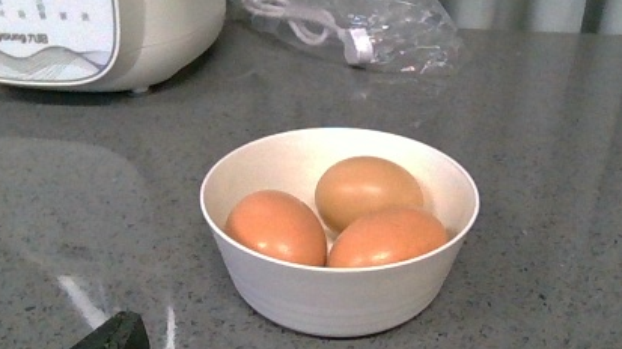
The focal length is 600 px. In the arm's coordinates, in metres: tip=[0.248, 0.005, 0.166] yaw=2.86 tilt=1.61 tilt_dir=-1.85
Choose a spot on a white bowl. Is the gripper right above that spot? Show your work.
White bowl: at (315, 301)
Going straight down, the gripper lands: below the picture
Error right in the picture: about -0.016 m
Error up in the picture: about 0.101 m
Picture right, in the arm's axes = (cos(yaw), sin(yaw)) = (cos(2.86), sin(2.86)) = (-0.961, 0.278)
Picture up, in the arm's axes = (-sin(yaw), cos(yaw)) = (-0.278, -0.961)
Move = error right * picture right + error up * picture up = -0.016 * (-0.961, 0.278) + 0.101 * (-0.278, -0.961) = (-0.013, -0.102) m
New position = tip + move = (0.248, 0.005) + (-0.013, -0.102) = (0.235, -0.097) m
Length of the move = sqrt((-0.013)^2 + (-0.102)^2) = 0.103 m
Lined up (within 0.02 m)? 0.103 >= 0.02, so no
